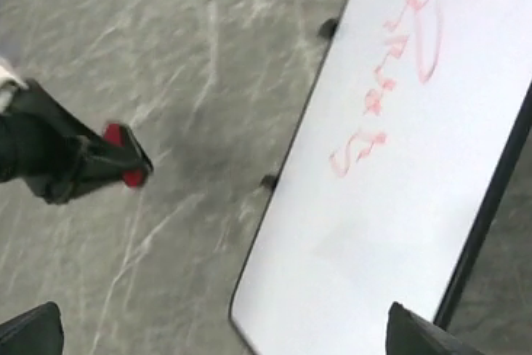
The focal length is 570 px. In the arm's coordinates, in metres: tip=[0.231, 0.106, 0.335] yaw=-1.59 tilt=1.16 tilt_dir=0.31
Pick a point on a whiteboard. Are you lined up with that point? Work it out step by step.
Whiteboard: pixel (430, 83)
Where the gripper would land if lowered straight down: (512, 337)
Gap right in the image: about 0.001 m
Gap up in the image: about 0.135 m
Image right, in the arm's axes = (cos(yaw), sin(yaw)) = (cos(-1.59), sin(-1.59)) = (-0.019, -1.000)
Image up, in the arm's axes = (-sin(yaw), cos(yaw)) = (1.000, -0.019)
Move = gap right * image right + gap up * image up = 0.001 * (-0.019, -1.000) + 0.135 * (1.000, -0.019) = (0.135, -0.004) m
Goal = tip + move = (0.231, 0.106) + (0.135, -0.004) = (0.366, 0.102) m
Distance to move = sqrt(0.135^2 + (-0.004)^2) = 0.135 m
Lined up (within 0.02 m)? 0.135 >= 0.02, so no
